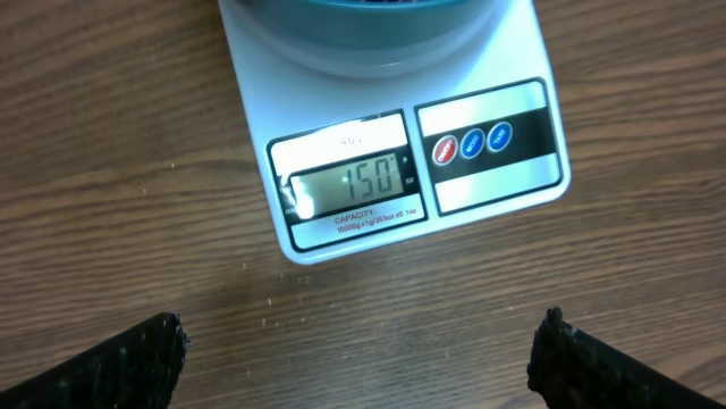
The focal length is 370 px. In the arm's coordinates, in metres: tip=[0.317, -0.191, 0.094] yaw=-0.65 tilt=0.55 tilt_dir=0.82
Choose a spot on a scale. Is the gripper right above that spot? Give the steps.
Scale: pixel (498, 194)
Going straight down, the gripper lands at: (350, 286)
Offset right in the picture ≈ 0.074 m
Offset up in the picture ≈ 0.048 m
Picture right, in the arm's axes = (cos(yaw), sin(yaw)) = (cos(-0.65), sin(-0.65)) = (0.796, -0.605)
Picture up, in the arm's axes = (-sin(yaw), cos(yaw)) = (0.605, 0.796)
Move = offset right * picture right + offset up * picture up = 0.074 * (0.796, -0.605) + 0.048 * (0.605, 0.796) = (0.088, -0.007) m
Goal = tip + move = (0.317, -0.191) + (0.088, -0.007) = (0.405, -0.198) m
Length of the move = sqrt(0.088^2 + (-0.007)^2) = 0.088 m
Lined up (within 0.02 m)? 0.088 >= 0.02, so no
